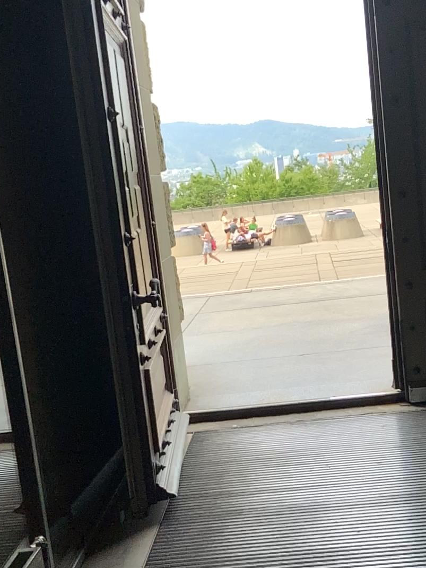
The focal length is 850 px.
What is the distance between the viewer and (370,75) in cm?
480

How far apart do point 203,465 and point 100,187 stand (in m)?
1.57

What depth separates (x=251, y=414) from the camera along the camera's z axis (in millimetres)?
4934

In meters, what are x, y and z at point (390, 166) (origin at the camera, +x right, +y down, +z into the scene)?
(1.00, -0.66, 4.75)

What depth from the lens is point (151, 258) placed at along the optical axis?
491cm

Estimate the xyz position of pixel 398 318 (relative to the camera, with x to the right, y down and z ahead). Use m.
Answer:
(1.07, 0.20, 4.86)

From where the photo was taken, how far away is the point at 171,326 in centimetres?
495

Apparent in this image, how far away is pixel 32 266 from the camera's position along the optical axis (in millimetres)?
4063

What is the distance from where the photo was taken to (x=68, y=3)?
11.4 feet

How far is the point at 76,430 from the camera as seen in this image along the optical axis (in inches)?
173

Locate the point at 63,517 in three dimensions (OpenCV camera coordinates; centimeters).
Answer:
(-62, 98, 355)

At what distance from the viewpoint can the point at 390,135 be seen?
4.73 meters

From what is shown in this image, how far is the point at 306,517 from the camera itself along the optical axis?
3495 mm
